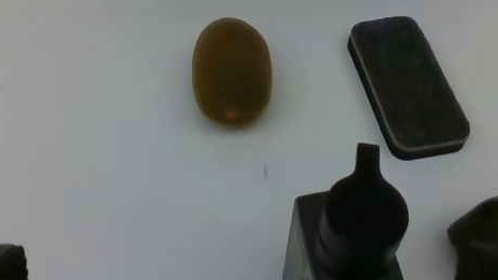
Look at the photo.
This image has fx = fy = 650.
Give a pixel on a kiwi, and its distance along the optical axis in centimetres.
Answer:
(231, 70), 42.6 cm
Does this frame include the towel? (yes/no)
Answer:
No.
